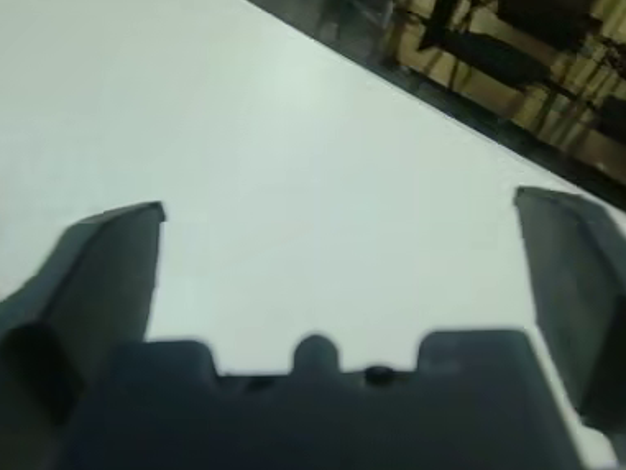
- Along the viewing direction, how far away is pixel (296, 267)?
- The depth of pixel (296, 267) is 341 mm.
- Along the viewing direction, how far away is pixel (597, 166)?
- The depth of pixel (597, 166) is 2562 mm.
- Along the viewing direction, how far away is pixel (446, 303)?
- The depth of pixel (446, 303) is 354 mm.
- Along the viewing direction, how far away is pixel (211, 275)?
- The depth of pixel (211, 275) is 315 mm.
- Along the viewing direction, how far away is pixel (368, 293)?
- The depth of pixel (368, 293) is 341 mm.
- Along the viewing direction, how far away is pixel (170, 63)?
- The depth of pixel (170, 63) is 521 mm.
